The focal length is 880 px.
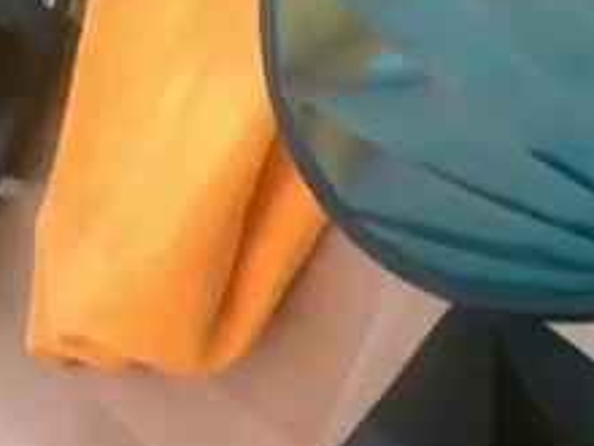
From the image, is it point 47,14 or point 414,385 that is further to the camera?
point 47,14

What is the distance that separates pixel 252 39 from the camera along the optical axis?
0.382 metres

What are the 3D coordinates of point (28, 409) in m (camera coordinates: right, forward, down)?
(-0.139, 0.492, 0.098)

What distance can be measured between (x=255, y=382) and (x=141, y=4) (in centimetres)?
20.2

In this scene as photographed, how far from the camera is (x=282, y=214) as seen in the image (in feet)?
1.200

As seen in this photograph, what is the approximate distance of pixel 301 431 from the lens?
1.196 ft

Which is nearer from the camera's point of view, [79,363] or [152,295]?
[152,295]

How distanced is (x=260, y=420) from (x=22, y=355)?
0.588 feet

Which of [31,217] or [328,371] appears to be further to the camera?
[31,217]

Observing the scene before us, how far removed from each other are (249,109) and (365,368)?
4.76 inches

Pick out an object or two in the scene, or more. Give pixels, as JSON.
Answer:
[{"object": "tumbler", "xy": [573, 295]}]

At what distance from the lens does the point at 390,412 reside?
7.3cm

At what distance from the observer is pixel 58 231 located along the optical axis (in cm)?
44.2

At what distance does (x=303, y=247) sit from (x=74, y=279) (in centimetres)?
9.8

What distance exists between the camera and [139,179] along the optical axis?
404 mm

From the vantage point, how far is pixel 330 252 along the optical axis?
36.7cm

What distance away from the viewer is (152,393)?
427mm

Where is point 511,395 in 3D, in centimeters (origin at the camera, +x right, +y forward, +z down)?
(2.1, 8.5, 1.7)
